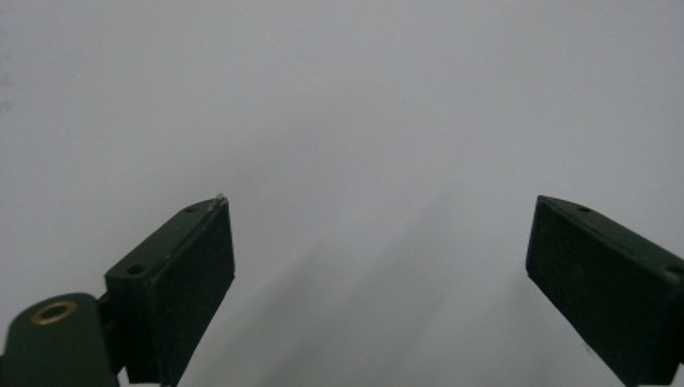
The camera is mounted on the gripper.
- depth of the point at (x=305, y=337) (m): 0.120
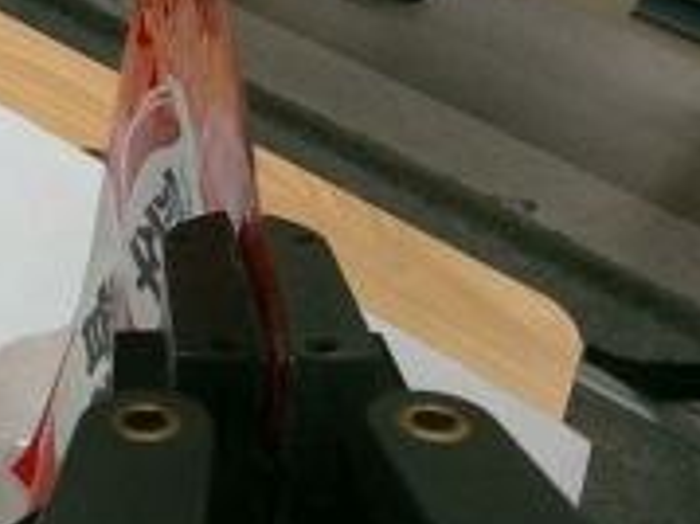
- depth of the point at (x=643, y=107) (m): 1.860
